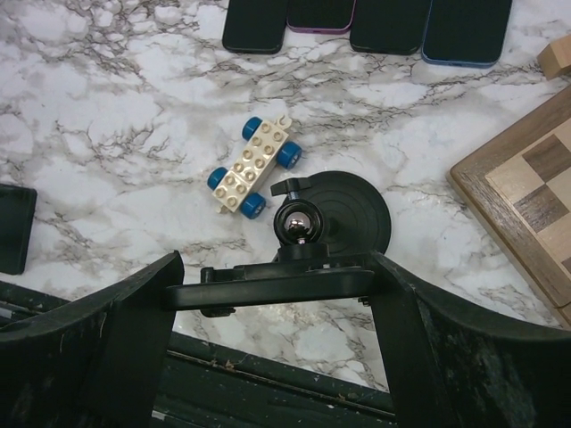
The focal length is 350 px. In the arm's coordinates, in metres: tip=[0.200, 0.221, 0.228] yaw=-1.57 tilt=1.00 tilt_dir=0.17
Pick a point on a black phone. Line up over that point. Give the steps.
Black phone: pixel (387, 26)
Where the gripper would land: (286, 261)
Error right in the image ≈ 0.059 m
Error up in the image ≈ 0.228 m
Image right, in the arm's axes = (cos(yaw), sin(yaw)) = (cos(-1.57), sin(-1.57)) = (0.001, -1.000)
Image up, in the arm's axes = (-sin(yaw), cos(yaw)) = (1.000, 0.001)
Move = error right · image right + error up · image up = 0.059 · (0.001, -1.000) + 0.228 · (1.000, 0.001) = (0.228, -0.059) m
New position = tip + move = (0.200, 0.221) + (0.228, -0.059) = (0.428, 0.162) m
Distance to move = √(0.228² + (-0.059)²) = 0.236 m
Lined up already (within 0.02 m)? 0.236 ≥ 0.02, so no
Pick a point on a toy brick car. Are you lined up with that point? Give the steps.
Toy brick car: pixel (268, 147)
Where the gripper would land: (286, 261)
Error right in the image ≈ -0.061 m
Error up in the image ≈ 0.108 m
Image right, in the arm's axes = (cos(yaw), sin(yaw)) = (cos(-1.57), sin(-1.57)) = (0.001, -1.000)
Image up, in the arm's axes = (-sin(yaw), cos(yaw)) = (1.000, 0.001)
Move = error right · image right + error up · image up = -0.061 · (0.001, -1.000) + 0.108 · (1.000, 0.001) = (0.108, 0.061) m
New position = tip + move = (0.200, 0.221) + (0.108, 0.061) = (0.308, 0.282) m
Distance to move = √(0.108² + 0.061²) = 0.124 m
Lined up (within 0.02 m)? 0.124 ≥ 0.02, so no
